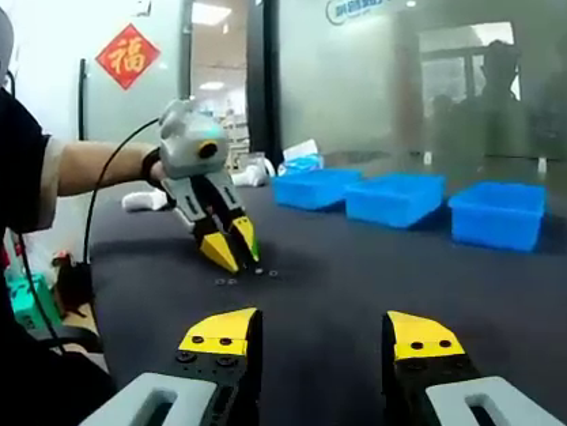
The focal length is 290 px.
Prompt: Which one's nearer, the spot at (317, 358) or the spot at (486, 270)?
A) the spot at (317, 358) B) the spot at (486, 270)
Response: A

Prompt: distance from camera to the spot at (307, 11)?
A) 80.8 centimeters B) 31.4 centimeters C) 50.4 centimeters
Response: A

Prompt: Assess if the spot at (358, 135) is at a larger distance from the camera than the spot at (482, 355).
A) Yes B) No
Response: A

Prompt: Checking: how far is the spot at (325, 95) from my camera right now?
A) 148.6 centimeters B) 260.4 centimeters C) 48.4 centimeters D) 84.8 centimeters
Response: D

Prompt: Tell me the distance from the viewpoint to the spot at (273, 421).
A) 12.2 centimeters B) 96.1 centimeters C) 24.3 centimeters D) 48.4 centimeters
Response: A

